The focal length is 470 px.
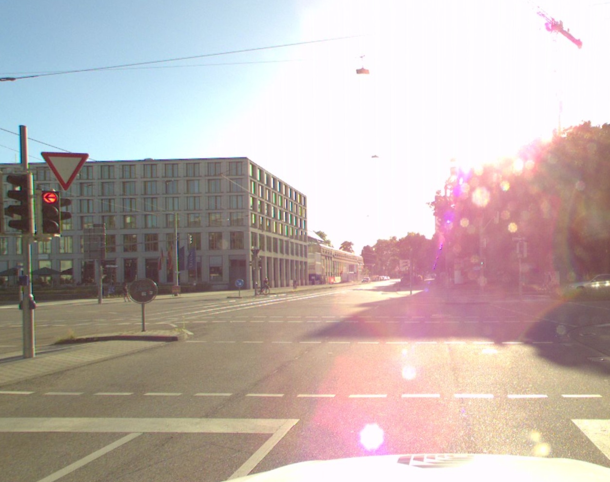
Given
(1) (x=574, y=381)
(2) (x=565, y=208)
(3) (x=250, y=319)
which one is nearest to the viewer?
(1) (x=574, y=381)

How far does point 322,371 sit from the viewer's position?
7.93 metres

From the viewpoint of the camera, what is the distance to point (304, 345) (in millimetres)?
11202

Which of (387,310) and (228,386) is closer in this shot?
(228,386)

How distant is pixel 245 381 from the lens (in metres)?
7.48

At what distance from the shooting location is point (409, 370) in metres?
7.60

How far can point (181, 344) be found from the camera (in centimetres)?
1202

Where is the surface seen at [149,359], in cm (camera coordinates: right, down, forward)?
(-279, 226, 992)

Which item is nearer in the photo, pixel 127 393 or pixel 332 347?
pixel 127 393

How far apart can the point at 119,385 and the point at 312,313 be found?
519 inches

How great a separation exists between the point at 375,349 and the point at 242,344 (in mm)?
3293

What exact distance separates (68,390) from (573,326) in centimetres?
1216

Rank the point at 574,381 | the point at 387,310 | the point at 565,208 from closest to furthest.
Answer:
the point at 574,381, the point at 387,310, the point at 565,208

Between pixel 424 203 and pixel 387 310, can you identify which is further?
pixel 424 203

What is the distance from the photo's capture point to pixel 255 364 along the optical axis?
8856 millimetres

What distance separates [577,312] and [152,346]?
14.6 meters

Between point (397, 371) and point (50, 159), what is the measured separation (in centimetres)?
783

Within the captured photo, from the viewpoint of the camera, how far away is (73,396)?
23.4ft

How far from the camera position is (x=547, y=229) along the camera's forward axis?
38112 millimetres

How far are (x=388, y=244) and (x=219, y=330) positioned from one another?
2584 inches

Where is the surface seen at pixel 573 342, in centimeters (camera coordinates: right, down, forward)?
(627, 233, 988)

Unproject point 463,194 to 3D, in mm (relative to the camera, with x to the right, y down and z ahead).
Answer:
(18196, -5405, 52204)

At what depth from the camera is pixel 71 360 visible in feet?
33.2
